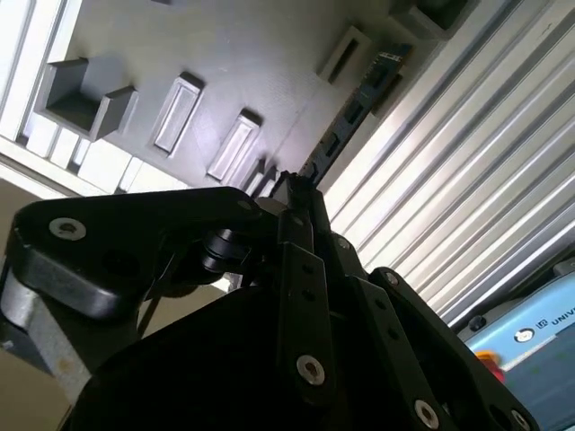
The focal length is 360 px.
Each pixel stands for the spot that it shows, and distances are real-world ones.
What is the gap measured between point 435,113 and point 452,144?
2.9 cm

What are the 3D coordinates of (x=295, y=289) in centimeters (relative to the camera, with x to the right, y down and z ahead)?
(0.2, 1.7, 8.1)

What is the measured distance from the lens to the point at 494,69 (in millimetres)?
249

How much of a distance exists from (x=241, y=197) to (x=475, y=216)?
26.2 cm

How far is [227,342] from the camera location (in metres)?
0.071

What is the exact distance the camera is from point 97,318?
0.066 meters

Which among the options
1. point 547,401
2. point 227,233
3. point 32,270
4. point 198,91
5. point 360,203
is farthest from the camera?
point 547,401

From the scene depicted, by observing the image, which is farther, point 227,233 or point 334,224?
point 334,224

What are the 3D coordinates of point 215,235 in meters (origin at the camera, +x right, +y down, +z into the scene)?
(-0.020, 0.006, 0.102)

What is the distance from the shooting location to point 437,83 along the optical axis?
0.254m

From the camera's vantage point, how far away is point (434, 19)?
0.730 feet

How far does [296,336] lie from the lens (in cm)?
6.8

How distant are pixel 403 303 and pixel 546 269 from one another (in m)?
0.312

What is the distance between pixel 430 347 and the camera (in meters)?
0.093

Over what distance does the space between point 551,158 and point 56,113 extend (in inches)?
14.21

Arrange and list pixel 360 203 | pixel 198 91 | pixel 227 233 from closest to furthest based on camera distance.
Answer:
pixel 227 233 → pixel 198 91 → pixel 360 203

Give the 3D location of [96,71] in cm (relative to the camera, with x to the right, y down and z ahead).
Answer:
(-12.9, -9.8, 24.0)

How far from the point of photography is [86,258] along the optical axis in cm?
6.8

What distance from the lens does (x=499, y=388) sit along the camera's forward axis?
0.271ft

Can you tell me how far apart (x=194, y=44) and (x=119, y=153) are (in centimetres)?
10.3

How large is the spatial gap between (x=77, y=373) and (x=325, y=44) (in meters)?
0.232

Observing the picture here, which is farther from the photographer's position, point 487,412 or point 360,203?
point 360,203

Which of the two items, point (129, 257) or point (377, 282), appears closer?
point (129, 257)
